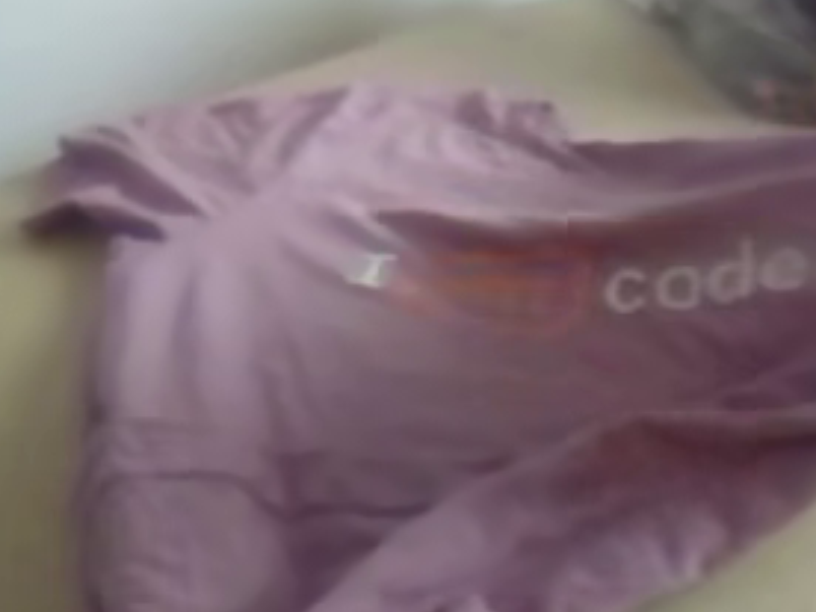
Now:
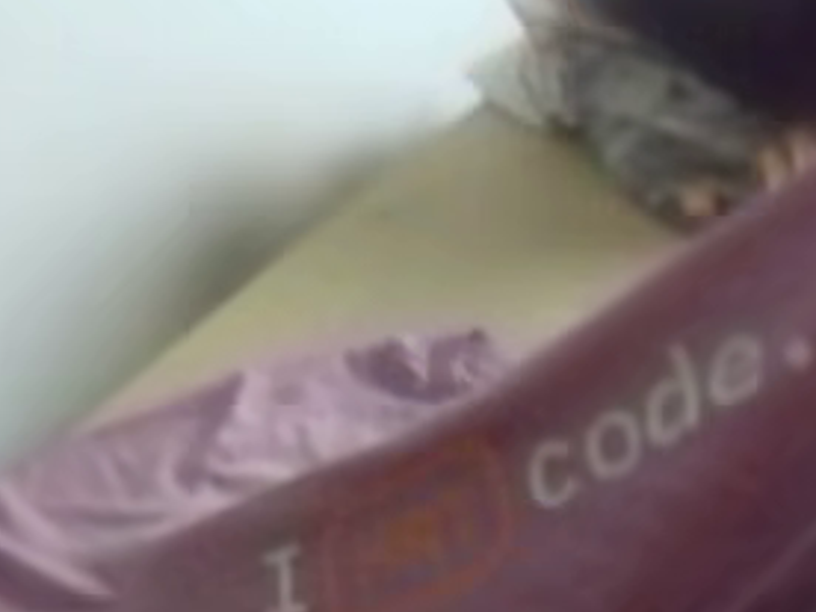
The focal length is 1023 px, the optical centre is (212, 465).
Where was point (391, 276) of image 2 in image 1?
[494, 69]
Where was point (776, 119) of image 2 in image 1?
out of view
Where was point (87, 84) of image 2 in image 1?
out of view
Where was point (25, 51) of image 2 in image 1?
out of view
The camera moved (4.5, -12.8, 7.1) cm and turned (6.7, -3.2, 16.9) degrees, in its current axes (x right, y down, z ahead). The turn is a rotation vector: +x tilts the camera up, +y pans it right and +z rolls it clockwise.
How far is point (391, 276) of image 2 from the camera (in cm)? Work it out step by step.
Same point in image 1: (494, 69)
Lens distortion: too large to triangulate
Depth ≈ 56.7 cm
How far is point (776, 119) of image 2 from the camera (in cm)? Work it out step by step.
Same point in image 1: out of view, so can't triangulate
Depth ≈ 45.8 cm
